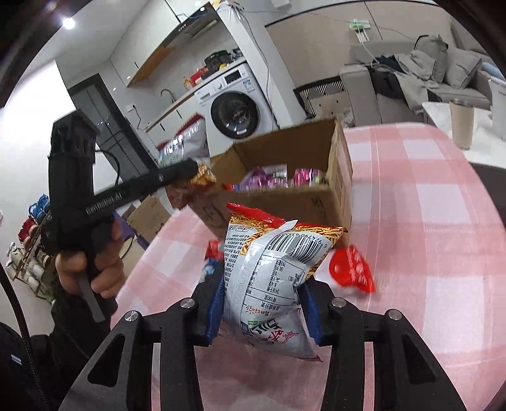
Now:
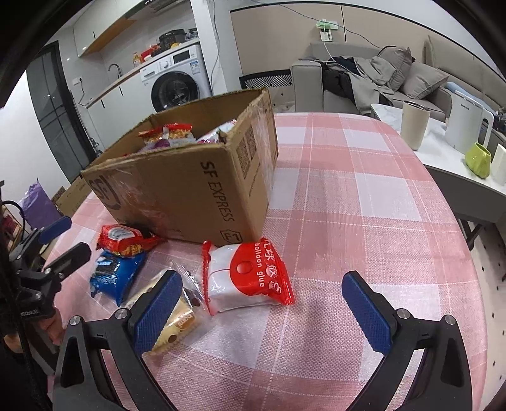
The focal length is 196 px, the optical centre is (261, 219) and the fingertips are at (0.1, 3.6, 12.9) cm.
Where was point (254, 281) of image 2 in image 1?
[348, 277]
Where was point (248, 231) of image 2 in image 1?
[341, 241]
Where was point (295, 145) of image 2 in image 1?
[364, 161]
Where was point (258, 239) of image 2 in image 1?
[348, 245]
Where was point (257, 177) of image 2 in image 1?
[345, 199]
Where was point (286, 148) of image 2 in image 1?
[358, 165]
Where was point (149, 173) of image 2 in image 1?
[263, 204]
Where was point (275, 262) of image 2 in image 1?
[362, 263]
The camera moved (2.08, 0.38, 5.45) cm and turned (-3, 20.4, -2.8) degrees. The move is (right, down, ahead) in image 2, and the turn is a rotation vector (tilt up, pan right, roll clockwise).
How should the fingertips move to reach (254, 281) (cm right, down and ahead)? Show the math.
Same point in image 1: (348, 277)
Lens distortion: too large to triangulate
Depth by eye ≈ 13.2 cm
Right of the camera ≈ -0.5 cm
Down from the camera ≈ 4.4 cm
From the fingertips = (right, down, depth) - fingertips = (-0.5, 4.4, 13.2) - (0.1, 3.6, 12.9) = (-0.6, 0.8, 0.3) cm
Between the fingers? yes
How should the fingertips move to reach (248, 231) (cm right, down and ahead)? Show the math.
Same point in image 1: (341, 241)
Lens distortion: too large to triangulate
Depth by eye ≈ 15.2 cm
Right of the camera = (x - centre x) × depth / focal length = (248 - 261) × 15.2 / 196 = -1.0 cm
Down from the camera = (y - centre y) × depth / focal length = (231 - 219) × 15.2 / 196 = 0.9 cm
From the fingertips = (right, down, depth) - fingertips = (-1.0, 0.9, 15.2) - (0.1, 3.6, 12.9) = (-1.1, -2.7, 2.3) cm
Between the fingers? no
